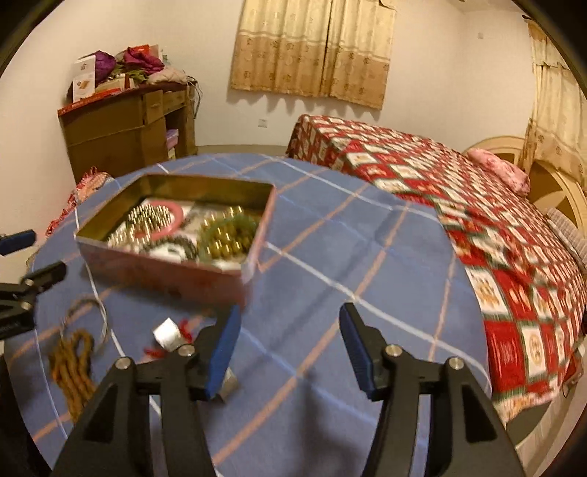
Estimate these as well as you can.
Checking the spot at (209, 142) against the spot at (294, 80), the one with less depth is the spot at (294, 80).
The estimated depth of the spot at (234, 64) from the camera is one hundred forty-six centimetres.
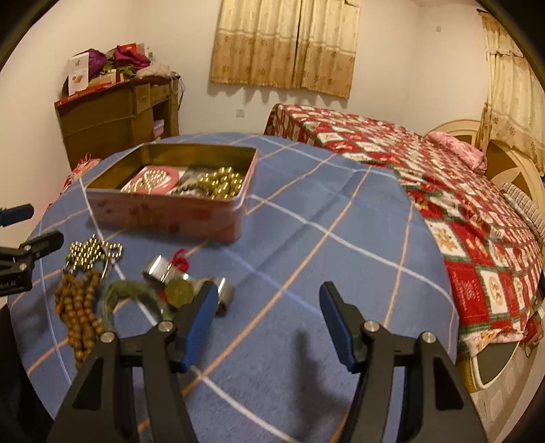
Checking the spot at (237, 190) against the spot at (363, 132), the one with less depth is the spot at (237, 190).
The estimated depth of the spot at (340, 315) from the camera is eight centimetres.
